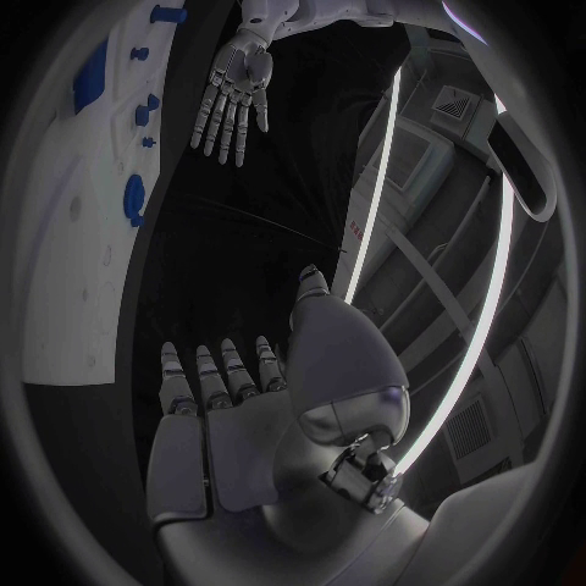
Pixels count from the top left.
The picture puts the spot at pixel (390, 125) at a depth of four feet.
The distance from the spot at pixel (407, 160) to the spot at pixel (390, 125) is two feet.
The Euclidean distance from the spot at pixel (421, 269) to the spot at pixel (416, 352) measures three feet.
The spot at pixel (396, 338) appears at a camera distance of seven feet.
Of the spot at pixel (337, 127) and the spot at pixel (416, 352), the shallower in depth is the spot at pixel (337, 127).
In the real scene, the spot at pixel (396, 338) and the spot at pixel (403, 292) are separated by two feet, point to point.
